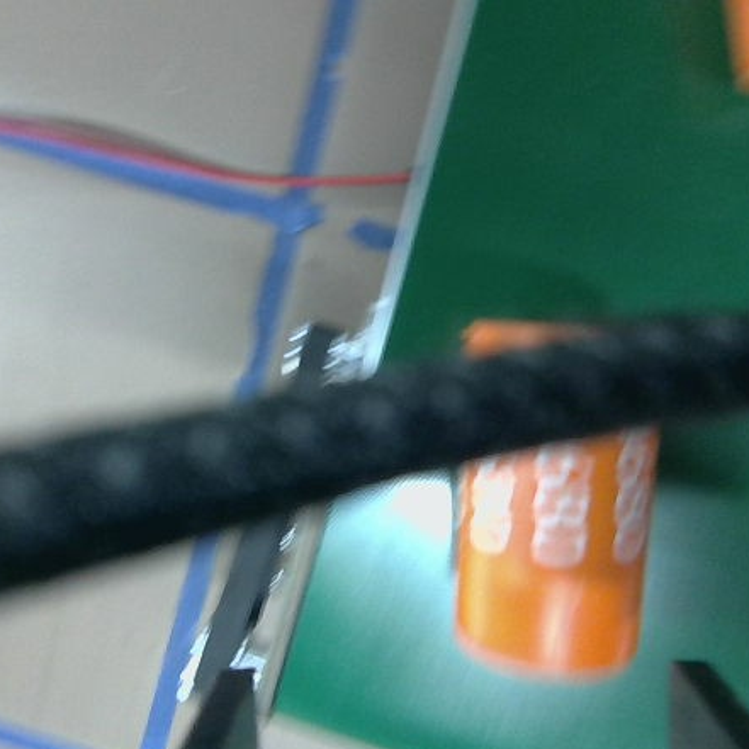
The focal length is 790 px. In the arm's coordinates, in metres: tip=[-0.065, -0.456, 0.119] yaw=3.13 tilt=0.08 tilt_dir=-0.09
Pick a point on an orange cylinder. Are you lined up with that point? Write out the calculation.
Orange cylinder: at (552, 530)
Spot straight below the gripper: (459, 622)
Gap right in the image ≈ 0.022 m
Gap up in the image ≈ 0.026 m
Image right, in the arm's axes = (cos(yaw), sin(yaw)) = (cos(3.13), sin(3.13)) = (-1.000, 0.012)
Image up, in the arm's axes = (-sin(yaw), cos(yaw)) = (-0.012, -1.000)
Move = gap right × image right + gap up × image up = 0.022 × (-1.000, 0.012) + 0.026 × (-0.012, -1.000) = (-0.022, -0.026) m
Target = tip + move = (-0.065, -0.456) + (-0.022, -0.026) = (-0.087, -0.482) m
Length of the move = √((-0.022)² + (-0.026)²) = 0.034 m
Lined up (within 0.02 m)? 0.034 ≥ 0.02, so no
